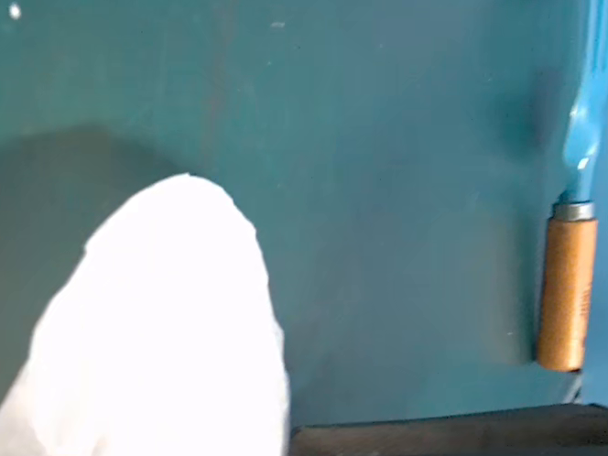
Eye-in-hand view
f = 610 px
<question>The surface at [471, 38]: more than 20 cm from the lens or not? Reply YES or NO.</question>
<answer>YES.</answer>
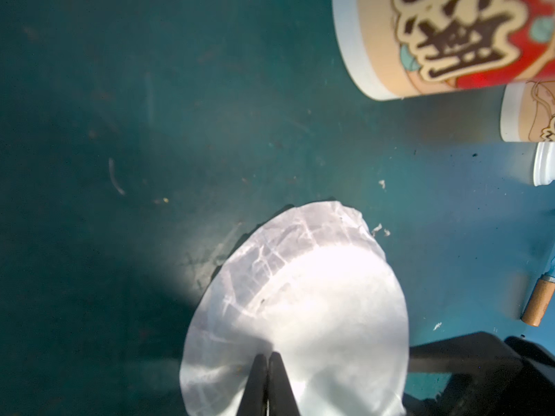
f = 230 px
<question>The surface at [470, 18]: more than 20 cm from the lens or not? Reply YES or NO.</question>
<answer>NO.</answer>
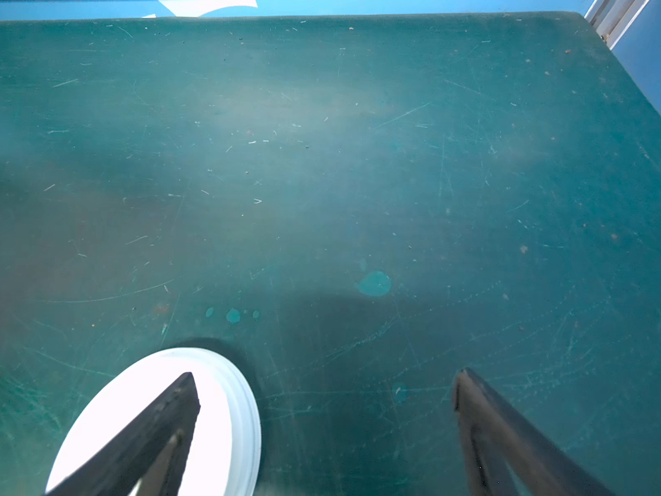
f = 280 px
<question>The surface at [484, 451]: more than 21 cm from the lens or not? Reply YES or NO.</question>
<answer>NO.</answer>
